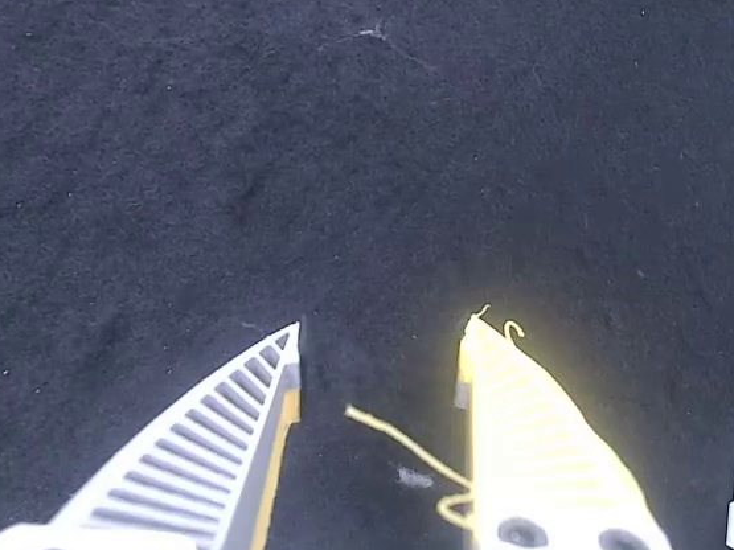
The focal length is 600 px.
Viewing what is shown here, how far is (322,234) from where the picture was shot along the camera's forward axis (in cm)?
23.6

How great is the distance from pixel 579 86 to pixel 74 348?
249 millimetres

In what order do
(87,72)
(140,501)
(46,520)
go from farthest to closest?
1. (87,72)
2. (46,520)
3. (140,501)

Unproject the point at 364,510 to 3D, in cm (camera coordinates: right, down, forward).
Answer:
(-0.1, 8.2, 21.2)

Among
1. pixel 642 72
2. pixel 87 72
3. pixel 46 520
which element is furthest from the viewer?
pixel 642 72

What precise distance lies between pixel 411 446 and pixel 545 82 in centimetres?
18.2

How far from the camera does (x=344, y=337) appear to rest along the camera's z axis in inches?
8.93

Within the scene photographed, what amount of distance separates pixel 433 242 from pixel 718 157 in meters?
0.17

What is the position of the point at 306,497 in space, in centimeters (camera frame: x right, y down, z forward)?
(-2.1, 7.6, 20.8)

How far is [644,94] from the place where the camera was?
0.989 feet

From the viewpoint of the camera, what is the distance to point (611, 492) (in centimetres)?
8.5

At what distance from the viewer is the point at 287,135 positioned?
0.24 m

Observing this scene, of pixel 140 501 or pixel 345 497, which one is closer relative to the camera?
pixel 140 501

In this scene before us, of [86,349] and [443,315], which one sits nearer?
[86,349]

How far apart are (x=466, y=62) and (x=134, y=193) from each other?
0.16m

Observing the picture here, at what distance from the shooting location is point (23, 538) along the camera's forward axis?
0.07 m

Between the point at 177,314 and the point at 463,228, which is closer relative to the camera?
the point at 177,314

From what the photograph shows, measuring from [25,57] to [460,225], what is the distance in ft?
0.59

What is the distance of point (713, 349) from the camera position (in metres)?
0.27

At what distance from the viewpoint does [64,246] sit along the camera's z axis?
209 mm

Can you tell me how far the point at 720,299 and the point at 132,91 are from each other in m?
0.27

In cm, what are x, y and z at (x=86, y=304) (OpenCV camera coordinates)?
(-9.6, 1.0, 20.6)

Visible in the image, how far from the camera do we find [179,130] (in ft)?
0.76
